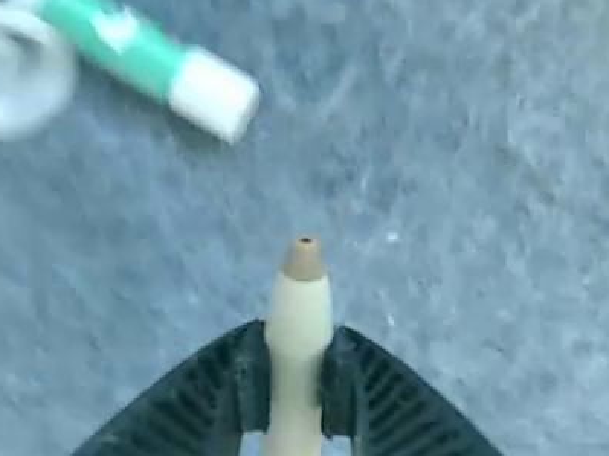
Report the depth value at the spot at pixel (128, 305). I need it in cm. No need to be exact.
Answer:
24cm.
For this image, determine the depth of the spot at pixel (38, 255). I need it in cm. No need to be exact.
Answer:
24cm.
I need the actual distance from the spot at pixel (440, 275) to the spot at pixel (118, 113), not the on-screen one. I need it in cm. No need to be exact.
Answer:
12cm.
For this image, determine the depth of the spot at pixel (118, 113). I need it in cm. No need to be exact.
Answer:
23cm.
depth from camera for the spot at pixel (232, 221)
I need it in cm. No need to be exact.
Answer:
23cm.
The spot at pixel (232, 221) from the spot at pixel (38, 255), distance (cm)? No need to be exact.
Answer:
7cm.
